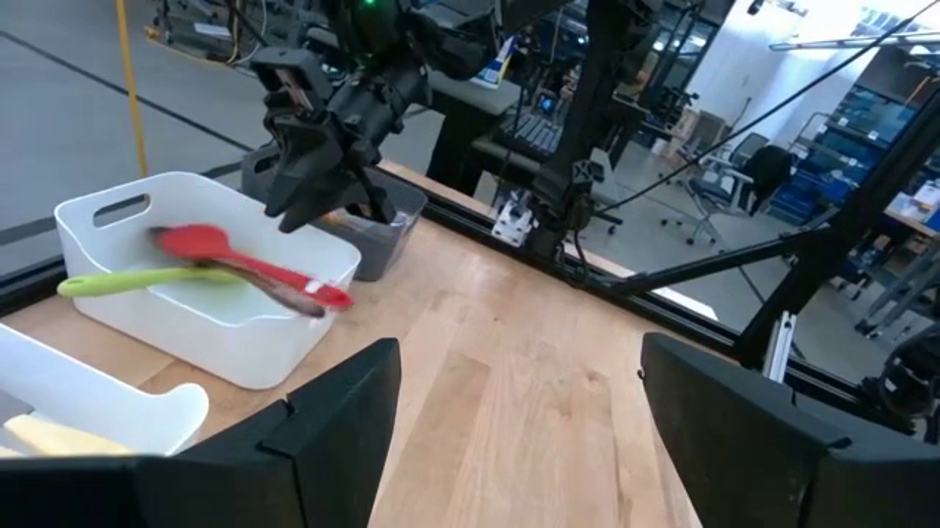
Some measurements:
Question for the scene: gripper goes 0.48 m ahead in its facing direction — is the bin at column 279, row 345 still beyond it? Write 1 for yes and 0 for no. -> 0
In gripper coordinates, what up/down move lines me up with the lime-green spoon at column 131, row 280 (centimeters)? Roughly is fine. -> down 6 cm
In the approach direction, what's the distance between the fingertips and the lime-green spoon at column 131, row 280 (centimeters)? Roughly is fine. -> 20 cm
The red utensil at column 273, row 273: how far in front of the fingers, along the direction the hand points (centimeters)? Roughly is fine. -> 23 cm
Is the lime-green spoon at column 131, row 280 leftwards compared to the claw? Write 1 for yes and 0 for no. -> 1
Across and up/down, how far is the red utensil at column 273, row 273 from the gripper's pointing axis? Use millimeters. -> left 159 mm, down 68 mm
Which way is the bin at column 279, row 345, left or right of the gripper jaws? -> left
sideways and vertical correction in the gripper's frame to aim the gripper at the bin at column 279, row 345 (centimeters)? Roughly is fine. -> left 15 cm, down 11 cm
